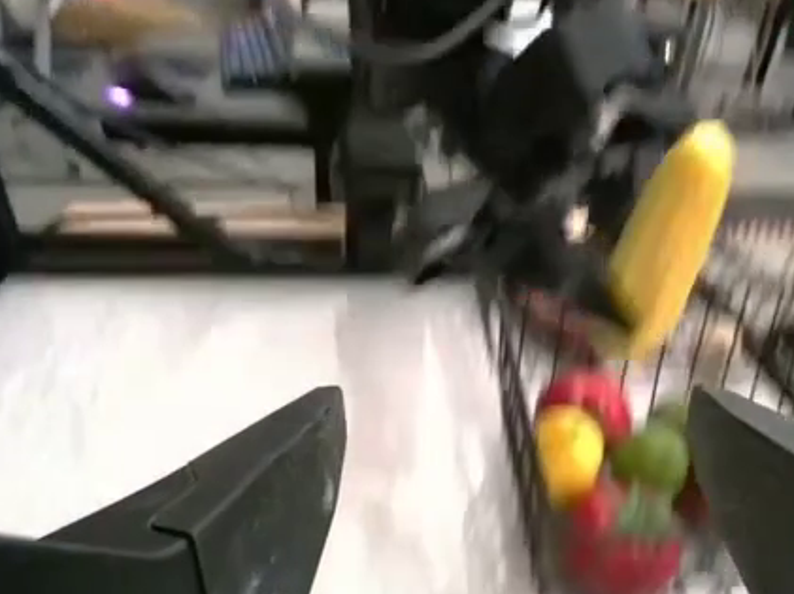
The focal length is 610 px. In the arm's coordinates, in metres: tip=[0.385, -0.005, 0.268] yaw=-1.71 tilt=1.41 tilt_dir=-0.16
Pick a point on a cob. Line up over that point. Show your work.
Cob: at (655, 263)
Going straight down, the gripper lands: below the picture
Error right in the picture ~ 0.082 m
Error up in the picture ~ 0.167 m
Picture right, in the arm's axes = (cos(yaw), sin(yaw)) = (cos(-1.71), sin(-1.71)) = (-0.139, -0.990)
Picture up, in the arm's axes = (-sin(yaw), cos(yaw)) = (0.990, -0.139)
Move = error right * picture right + error up * picture up = 0.082 * (-0.139, -0.990) + 0.167 * (0.990, -0.139) = (0.154, -0.104) m
New position = tip + move = (0.385, -0.005) + (0.154, -0.104) = (0.539, -0.109) m
Distance to move = sqrt(0.154**2 + (-0.104)**2) = 0.186 m
Lined up to begin with (within 0.02 m)? 0.186 >= 0.02, so no
